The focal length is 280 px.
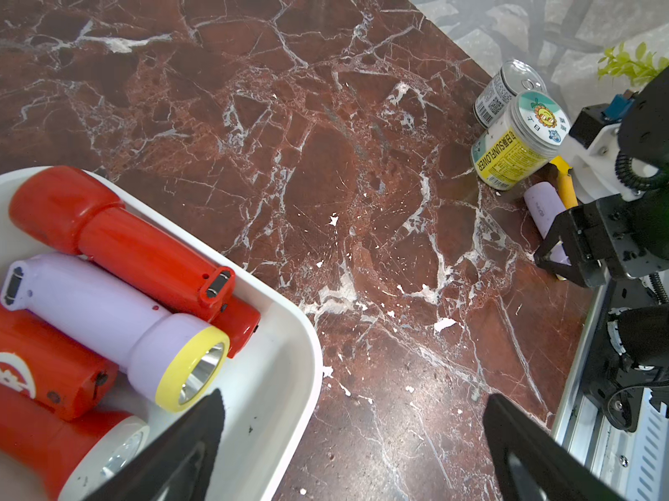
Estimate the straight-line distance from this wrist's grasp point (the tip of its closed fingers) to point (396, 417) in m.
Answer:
0.19

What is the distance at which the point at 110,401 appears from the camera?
0.703 feet

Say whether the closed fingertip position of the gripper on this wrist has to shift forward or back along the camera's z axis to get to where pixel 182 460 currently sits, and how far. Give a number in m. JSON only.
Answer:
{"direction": "back", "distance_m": 0.019}

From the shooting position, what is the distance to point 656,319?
290 millimetres

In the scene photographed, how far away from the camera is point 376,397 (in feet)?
0.84

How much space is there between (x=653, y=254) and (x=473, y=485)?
9.44 inches

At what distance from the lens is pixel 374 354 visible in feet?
0.88

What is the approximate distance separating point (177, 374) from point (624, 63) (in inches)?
23.14

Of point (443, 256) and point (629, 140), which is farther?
point (443, 256)

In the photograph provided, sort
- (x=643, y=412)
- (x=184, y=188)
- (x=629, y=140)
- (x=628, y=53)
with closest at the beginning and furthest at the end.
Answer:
(x=629, y=140), (x=184, y=188), (x=643, y=412), (x=628, y=53)

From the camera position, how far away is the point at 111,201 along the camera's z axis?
0.19 metres

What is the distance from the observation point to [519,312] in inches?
12.66

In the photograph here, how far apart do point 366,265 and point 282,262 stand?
0.09m

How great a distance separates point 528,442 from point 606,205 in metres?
0.25

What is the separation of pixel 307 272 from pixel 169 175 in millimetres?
160

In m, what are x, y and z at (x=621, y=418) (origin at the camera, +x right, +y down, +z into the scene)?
(0.316, 0.173, 0.288)

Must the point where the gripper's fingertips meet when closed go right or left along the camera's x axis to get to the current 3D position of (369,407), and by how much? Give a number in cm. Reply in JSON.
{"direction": "right", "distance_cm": 2.6}

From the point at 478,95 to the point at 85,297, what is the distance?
0.51 metres

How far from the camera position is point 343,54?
40.0 cm

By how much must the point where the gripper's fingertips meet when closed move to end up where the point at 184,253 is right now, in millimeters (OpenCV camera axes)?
(-104, -48, 96)

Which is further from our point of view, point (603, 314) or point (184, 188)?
point (603, 314)

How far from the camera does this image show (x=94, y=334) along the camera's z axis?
6.56 inches

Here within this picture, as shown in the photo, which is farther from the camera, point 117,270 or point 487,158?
point 487,158

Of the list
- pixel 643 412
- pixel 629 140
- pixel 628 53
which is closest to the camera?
pixel 629 140

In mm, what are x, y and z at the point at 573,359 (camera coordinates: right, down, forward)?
(286, 122, 317)

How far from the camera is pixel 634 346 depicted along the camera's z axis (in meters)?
0.31

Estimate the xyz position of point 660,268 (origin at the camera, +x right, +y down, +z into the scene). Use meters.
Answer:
(0.262, 0.014, 0.208)
